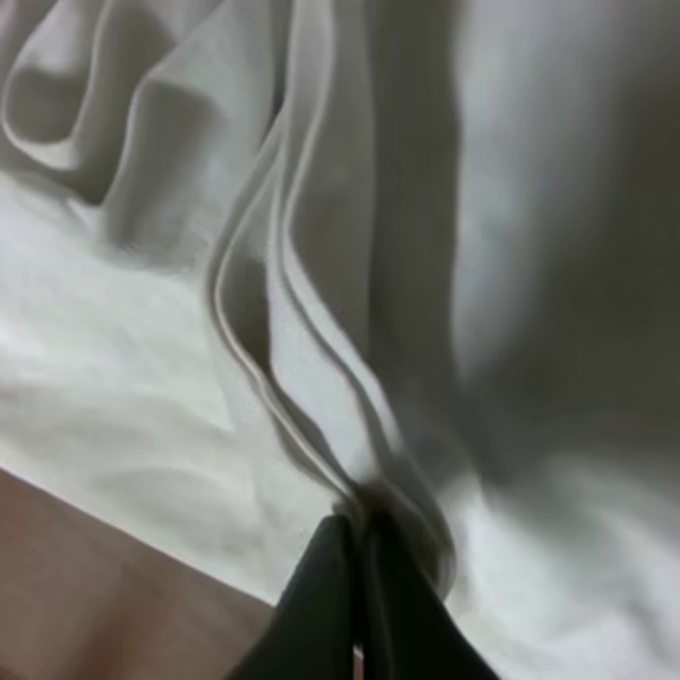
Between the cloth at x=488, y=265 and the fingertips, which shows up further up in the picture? In the picture, the cloth at x=488, y=265 appears further up.
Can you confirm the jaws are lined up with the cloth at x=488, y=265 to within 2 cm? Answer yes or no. no
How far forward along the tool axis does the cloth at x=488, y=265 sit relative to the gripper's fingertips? 3 cm ahead.
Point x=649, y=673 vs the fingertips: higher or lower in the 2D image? In the 2D image, point x=649, y=673 appears lower than the fingertips.
